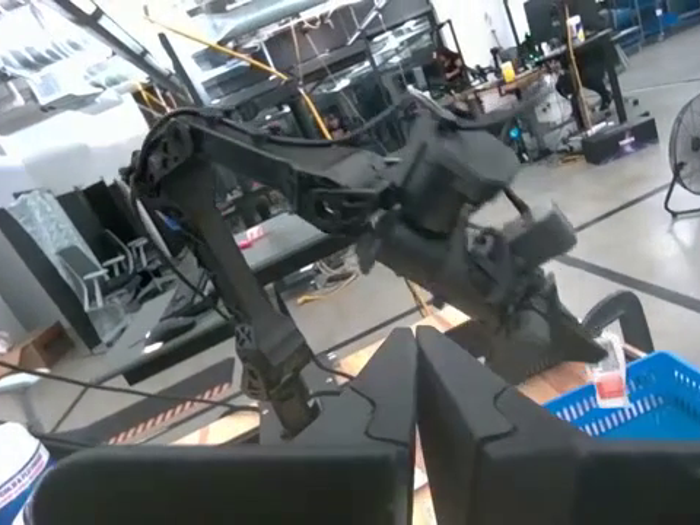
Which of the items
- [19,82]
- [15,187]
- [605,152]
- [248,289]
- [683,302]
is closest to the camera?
[248,289]

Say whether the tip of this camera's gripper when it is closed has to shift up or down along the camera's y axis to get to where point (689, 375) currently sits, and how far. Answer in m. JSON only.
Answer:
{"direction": "down", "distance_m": 0.082}

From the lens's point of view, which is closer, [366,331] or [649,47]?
[366,331]

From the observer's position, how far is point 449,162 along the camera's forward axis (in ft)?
1.01

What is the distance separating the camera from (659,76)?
4.95 meters

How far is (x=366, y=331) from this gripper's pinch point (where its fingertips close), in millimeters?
2813

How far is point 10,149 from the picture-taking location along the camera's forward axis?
4979 mm

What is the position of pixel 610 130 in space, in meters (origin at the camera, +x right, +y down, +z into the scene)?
(2.187, -1.107, 3.851)

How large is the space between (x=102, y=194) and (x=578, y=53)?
16.144 ft

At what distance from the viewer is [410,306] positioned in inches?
115.18

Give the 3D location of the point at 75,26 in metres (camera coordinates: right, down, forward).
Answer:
(-2.383, -2.047, 4.185)

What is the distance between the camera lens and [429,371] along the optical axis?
80 mm

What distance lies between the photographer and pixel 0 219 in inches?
184.38

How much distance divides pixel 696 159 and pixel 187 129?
2.83 metres

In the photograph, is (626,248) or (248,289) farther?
(626,248)

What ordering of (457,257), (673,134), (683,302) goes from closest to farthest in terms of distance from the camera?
1. (457,257)
2. (683,302)
3. (673,134)

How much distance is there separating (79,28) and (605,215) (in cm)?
443.3

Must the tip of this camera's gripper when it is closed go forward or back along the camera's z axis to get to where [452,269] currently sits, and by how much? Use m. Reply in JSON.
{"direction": "forward", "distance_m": 0.248}

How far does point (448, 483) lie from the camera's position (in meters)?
0.07

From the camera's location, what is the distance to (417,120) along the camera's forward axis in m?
0.34

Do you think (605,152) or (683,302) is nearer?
(683,302)

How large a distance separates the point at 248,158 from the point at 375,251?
0.502ft

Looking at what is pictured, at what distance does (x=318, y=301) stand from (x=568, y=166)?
2559 millimetres

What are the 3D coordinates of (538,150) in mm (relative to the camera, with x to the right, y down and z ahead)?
(1883, -1109, 4613)

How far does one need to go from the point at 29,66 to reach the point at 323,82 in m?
2.60

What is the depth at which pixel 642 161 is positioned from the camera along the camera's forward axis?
3.54 metres

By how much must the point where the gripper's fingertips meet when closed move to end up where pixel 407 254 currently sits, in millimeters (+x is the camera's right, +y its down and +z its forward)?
(29, -25, 253)
